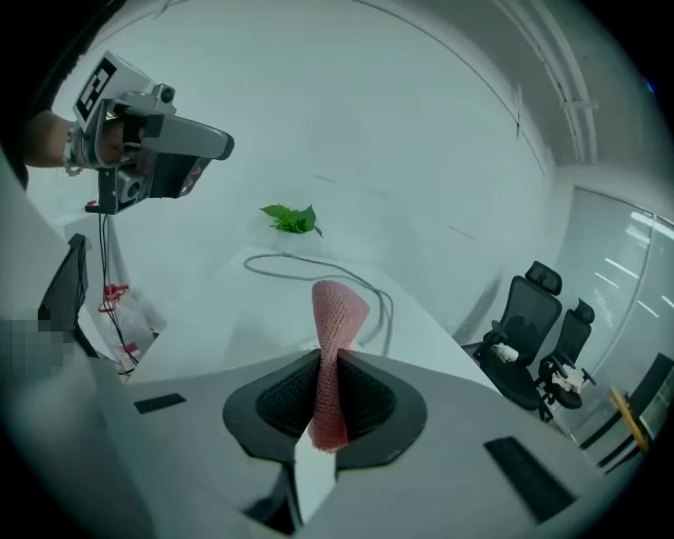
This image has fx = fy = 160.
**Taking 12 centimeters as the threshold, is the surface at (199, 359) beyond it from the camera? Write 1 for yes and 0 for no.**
1

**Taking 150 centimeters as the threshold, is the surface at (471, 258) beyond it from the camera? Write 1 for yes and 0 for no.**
0

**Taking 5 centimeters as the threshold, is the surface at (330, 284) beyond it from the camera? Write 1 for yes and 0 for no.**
1

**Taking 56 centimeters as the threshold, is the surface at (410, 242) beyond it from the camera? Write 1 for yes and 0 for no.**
1

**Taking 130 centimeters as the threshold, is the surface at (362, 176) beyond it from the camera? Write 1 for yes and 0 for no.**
0

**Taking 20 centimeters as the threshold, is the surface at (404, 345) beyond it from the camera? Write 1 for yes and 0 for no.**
1

